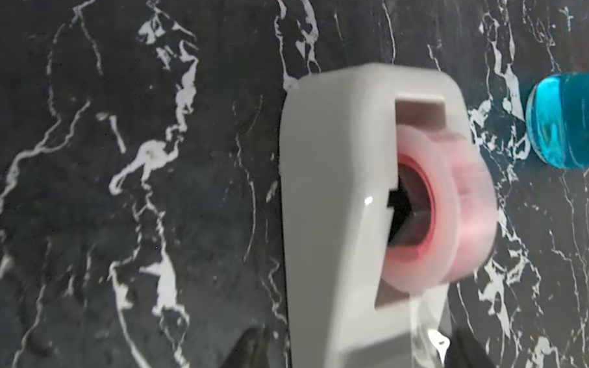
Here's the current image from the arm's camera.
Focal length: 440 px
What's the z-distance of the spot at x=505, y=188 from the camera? 0.228 m
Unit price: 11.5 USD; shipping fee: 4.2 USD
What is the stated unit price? 11.5 USD
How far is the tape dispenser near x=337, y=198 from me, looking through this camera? 0.139 m
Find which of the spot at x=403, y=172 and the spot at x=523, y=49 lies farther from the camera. The spot at x=523, y=49
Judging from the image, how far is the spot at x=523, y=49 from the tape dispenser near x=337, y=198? 0.174 m
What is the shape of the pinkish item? It is ring-shaped, with an open center.
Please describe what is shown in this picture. A white tape dispenser holding a pinkish roll of tape rests on a dark, white-veined marble-patterned surface, with a bright blue object partly visible at the right edge.
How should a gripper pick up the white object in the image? It should grasp the white body firmly by its sides and avoid pressing on the roll it holds.
